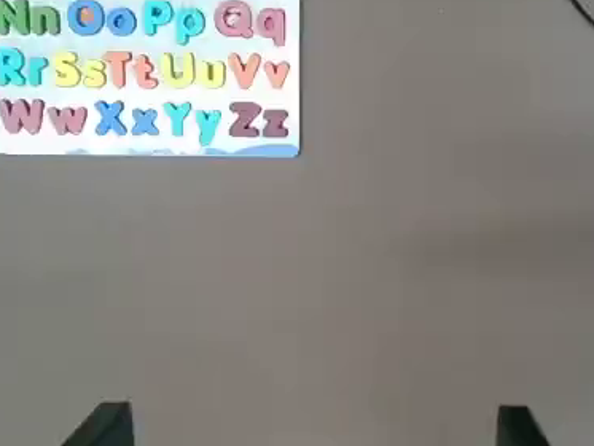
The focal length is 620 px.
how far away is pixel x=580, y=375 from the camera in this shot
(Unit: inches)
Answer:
23.8 in
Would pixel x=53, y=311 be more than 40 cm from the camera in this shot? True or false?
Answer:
true
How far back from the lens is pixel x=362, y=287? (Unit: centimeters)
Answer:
61.3 cm
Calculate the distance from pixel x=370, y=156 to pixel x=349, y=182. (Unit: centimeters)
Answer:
3.2 cm
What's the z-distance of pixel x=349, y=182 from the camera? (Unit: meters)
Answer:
0.596 m
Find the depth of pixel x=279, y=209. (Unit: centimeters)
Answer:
60.8 cm
